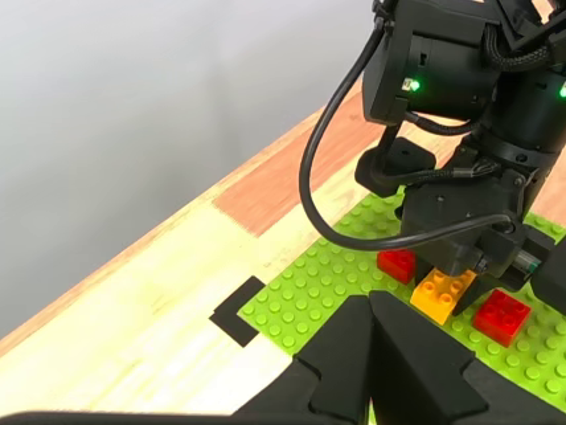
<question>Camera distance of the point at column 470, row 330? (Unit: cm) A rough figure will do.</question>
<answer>41 cm.</answer>
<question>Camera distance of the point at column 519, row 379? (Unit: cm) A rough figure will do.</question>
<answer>37 cm.</answer>
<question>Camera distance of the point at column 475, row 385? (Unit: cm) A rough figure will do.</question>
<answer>6 cm.</answer>
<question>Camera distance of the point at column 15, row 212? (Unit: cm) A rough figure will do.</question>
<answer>101 cm.</answer>
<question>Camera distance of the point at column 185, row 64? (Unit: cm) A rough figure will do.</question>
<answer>112 cm.</answer>
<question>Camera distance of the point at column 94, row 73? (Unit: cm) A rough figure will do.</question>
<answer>99 cm.</answer>
